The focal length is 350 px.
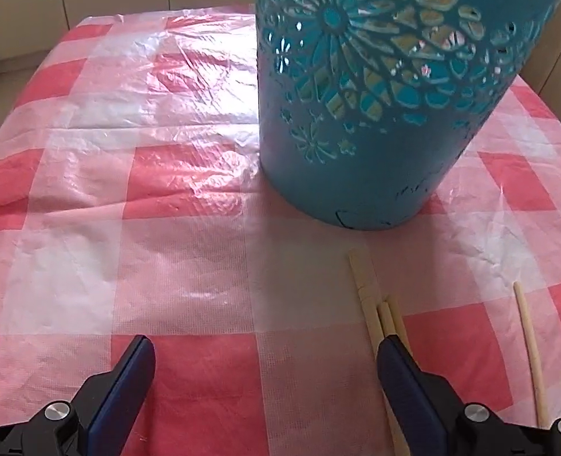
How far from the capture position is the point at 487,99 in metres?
0.11

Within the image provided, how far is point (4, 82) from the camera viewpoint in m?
0.94

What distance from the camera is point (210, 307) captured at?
0.14 meters

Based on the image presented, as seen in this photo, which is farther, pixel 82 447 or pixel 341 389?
pixel 341 389

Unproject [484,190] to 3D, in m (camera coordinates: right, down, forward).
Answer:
(0.132, -0.026, 0.202)

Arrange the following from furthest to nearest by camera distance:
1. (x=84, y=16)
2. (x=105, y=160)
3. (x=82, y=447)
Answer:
(x=84, y=16)
(x=105, y=160)
(x=82, y=447)

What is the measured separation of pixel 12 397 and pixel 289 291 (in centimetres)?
12.7

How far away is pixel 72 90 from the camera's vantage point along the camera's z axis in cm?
20.6

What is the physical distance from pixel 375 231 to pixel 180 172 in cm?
10.4

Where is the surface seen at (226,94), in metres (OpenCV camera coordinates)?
(-0.035, -0.089, 0.222)

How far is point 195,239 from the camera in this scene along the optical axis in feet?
0.50

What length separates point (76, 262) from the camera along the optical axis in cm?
13.7

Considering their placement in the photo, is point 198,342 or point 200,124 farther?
point 200,124

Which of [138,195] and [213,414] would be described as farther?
[138,195]

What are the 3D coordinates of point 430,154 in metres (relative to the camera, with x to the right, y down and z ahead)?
(0.058, -0.029, 0.126)

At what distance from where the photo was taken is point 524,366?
0.440ft

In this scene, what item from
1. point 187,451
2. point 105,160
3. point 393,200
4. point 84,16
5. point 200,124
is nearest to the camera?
point 187,451

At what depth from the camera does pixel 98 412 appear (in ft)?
0.23

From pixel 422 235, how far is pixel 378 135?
76 mm

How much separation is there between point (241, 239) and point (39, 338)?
3.93 inches

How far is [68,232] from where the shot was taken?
0.477ft

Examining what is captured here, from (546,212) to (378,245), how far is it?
149 mm

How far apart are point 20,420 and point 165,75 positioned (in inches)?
9.00
